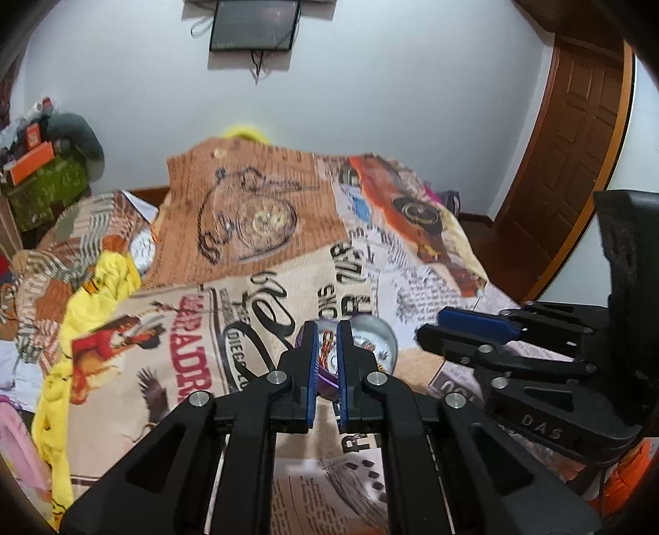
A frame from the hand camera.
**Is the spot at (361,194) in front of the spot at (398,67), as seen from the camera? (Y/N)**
Y

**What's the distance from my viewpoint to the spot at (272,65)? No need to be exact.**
94cm

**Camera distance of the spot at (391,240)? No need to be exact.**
47cm

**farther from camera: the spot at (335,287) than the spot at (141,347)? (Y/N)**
Y

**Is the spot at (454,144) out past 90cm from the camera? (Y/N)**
Y

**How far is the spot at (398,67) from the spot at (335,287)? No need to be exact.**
139cm

